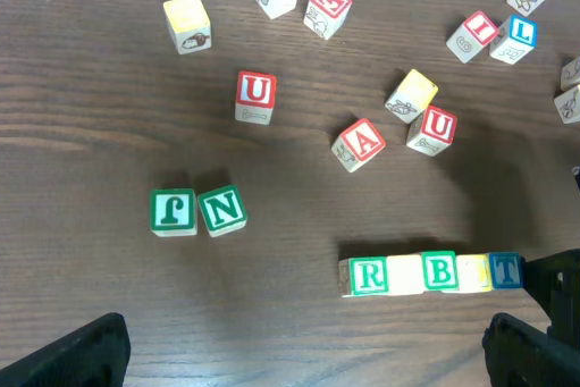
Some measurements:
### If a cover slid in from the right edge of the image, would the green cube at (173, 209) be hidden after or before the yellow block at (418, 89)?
after

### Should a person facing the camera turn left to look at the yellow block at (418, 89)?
yes

